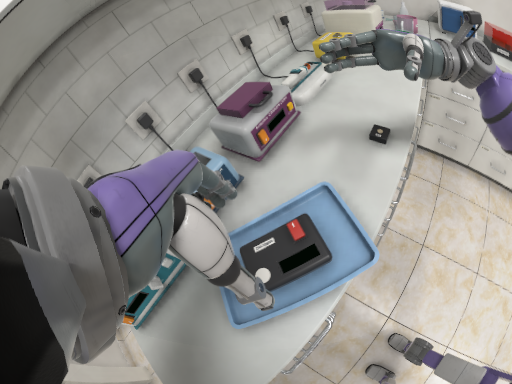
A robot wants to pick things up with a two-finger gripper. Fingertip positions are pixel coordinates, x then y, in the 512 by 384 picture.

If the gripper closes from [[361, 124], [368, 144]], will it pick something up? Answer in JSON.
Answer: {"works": false, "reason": "slips"}

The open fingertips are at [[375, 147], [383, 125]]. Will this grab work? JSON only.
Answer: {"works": true}

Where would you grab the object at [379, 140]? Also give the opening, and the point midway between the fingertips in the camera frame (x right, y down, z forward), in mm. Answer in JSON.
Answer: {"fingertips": [[366, 132], [392, 140]], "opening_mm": 61, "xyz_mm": [262, -118, 357]}

